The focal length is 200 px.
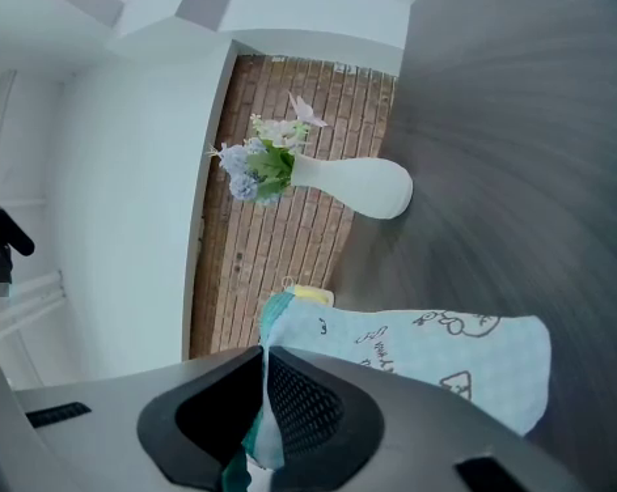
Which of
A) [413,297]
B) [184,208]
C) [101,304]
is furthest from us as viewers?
[101,304]

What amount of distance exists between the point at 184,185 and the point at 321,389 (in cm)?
96.4

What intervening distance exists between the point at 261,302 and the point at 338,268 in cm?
50.2

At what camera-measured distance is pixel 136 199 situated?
2.526 feet

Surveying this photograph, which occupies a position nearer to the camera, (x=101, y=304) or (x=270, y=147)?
(x=270, y=147)

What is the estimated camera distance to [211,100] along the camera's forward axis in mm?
704

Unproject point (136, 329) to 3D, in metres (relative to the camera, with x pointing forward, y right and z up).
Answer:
(0.898, -1.060, -0.539)

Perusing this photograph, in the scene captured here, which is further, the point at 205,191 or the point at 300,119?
the point at 205,191

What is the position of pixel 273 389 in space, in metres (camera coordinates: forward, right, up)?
(0.095, -0.017, -0.080)

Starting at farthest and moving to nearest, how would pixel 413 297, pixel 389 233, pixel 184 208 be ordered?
pixel 184 208
pixel 389 233
pixel 413 297

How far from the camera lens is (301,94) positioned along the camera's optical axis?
0.82m

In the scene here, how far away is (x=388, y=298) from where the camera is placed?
31.9 centimetres

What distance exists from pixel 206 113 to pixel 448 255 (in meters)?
1.00

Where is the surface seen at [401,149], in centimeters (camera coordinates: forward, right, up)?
(38.1, 19.7, 19.5)

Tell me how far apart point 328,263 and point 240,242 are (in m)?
0.45

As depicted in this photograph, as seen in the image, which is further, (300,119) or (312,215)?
(312,215)

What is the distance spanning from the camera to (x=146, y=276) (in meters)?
0.84

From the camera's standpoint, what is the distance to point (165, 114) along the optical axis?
0.70 m

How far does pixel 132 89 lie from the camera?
664 mm

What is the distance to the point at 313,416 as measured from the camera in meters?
0.07

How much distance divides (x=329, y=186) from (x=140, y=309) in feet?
4.07

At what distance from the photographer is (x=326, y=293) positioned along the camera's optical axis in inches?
25.21

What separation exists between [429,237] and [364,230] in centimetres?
28.2
